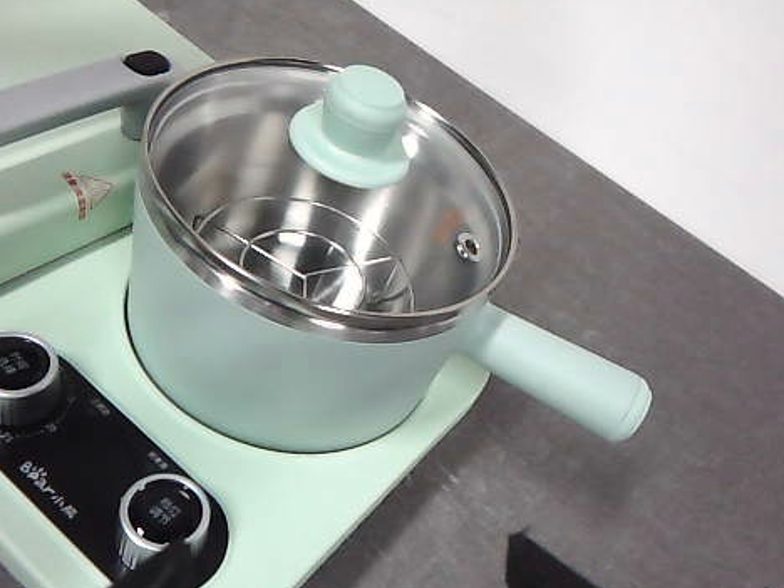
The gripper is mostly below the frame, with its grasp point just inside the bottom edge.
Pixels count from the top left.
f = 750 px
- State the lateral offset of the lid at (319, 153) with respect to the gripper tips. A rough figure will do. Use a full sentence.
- In the left-right direction, the lid at (319, 153) is displaced from the claw by 1 cm to the left.
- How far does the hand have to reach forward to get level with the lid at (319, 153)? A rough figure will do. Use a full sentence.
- Looking down the gripper's axis, the fingertips are behind the lid at (319, 153) by 19 cm.
